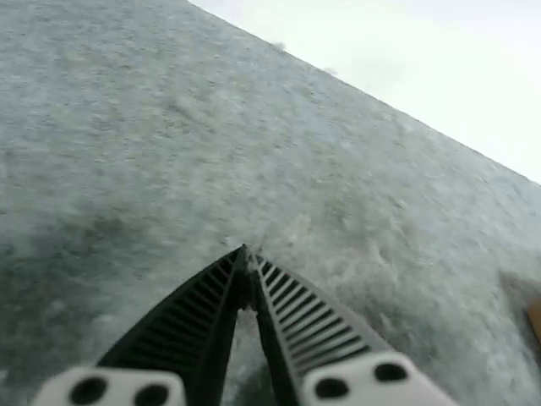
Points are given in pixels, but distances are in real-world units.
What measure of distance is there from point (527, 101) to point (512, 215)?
125 mm

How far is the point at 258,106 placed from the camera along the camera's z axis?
1.095ft

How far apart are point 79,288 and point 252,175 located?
0.14 metres

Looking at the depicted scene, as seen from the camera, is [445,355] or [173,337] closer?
[173,337]

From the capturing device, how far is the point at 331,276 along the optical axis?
247 millimetres

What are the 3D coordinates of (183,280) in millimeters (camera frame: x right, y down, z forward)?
(-46, 41, 204)

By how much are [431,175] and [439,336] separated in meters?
0.18

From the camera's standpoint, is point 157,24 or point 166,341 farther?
point 157,24

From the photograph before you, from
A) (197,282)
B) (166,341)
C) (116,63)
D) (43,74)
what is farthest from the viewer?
(116,63)

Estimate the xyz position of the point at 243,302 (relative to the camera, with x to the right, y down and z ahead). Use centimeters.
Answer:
(-0.9, 3.1, 12.1)

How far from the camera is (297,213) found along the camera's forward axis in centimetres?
27.0

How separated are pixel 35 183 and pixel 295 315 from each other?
0.17m

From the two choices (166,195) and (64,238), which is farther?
(166,195)

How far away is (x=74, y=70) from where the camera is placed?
0.27 meters

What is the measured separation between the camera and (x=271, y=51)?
407mm

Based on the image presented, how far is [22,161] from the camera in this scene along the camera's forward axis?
0.686 feet

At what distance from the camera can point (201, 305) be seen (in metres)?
0.10

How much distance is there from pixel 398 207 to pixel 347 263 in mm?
93

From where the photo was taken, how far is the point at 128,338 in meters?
0.09

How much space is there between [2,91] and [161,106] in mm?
97

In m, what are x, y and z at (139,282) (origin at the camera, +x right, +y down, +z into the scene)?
(-0.066, 0.040, 0.194)

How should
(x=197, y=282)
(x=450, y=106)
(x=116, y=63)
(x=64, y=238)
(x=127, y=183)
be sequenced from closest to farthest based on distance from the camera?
(x=197, y=282)
(x=64, y=238)
(x=127, y=183)
(x=116, y=63)
(x=450, y=106)

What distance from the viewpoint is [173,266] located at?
207 mm
